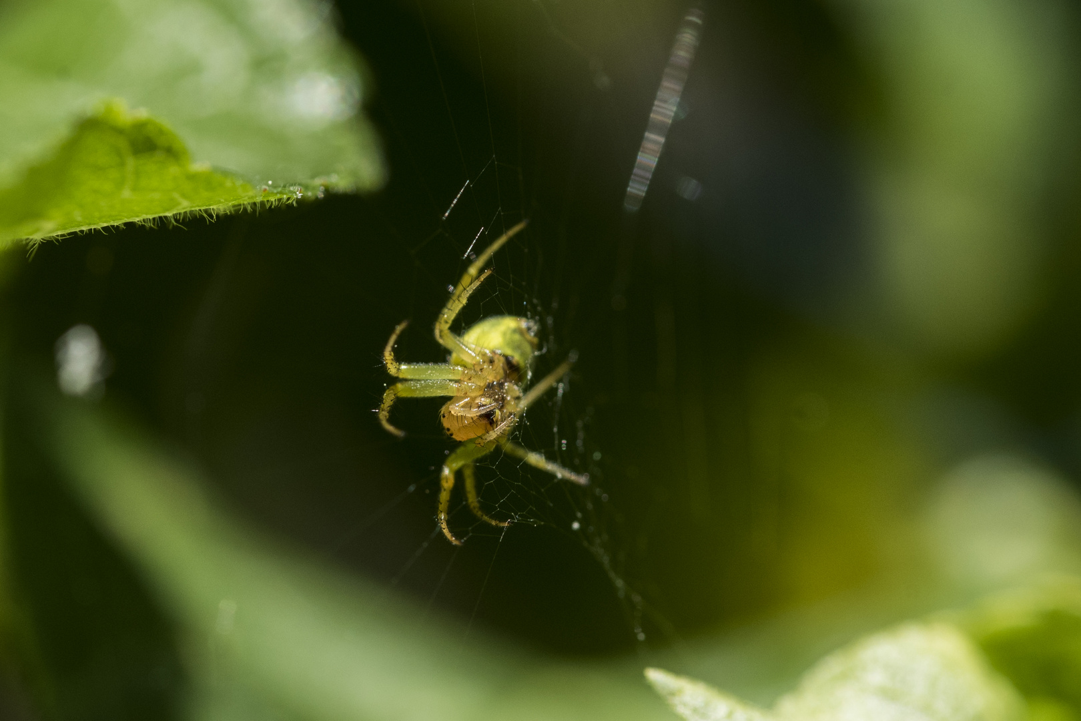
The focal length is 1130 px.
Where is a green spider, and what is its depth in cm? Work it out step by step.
Pixel: (476, 389)
Edges: (460, 545), (476, 260)
Apparent size = √((476 - 460)² + (545 - 260)²) = 285 px
Real size ≈ 1.2 cm
Depth = focal length × real size / apparent size = 1130 × 1.2 / 285 = 4.8 cm
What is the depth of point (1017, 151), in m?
0.051
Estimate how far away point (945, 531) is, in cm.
5.0
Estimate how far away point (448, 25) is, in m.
0.047
